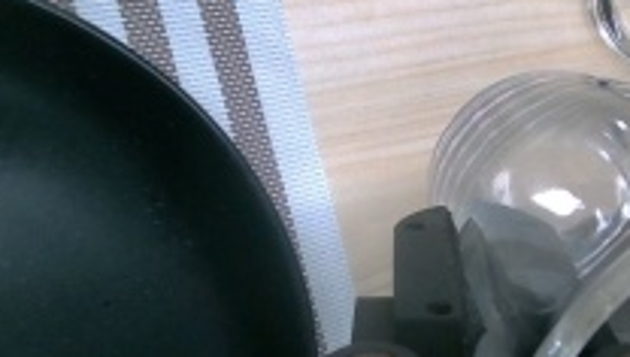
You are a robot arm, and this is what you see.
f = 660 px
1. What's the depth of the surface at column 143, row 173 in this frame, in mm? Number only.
188
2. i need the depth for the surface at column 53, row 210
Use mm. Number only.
187
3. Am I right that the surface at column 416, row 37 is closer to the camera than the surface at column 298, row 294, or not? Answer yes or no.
No
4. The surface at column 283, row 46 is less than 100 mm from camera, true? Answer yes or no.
No
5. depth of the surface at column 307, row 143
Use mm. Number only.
220
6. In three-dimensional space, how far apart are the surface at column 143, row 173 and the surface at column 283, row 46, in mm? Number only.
63
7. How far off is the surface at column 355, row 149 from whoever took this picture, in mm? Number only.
226
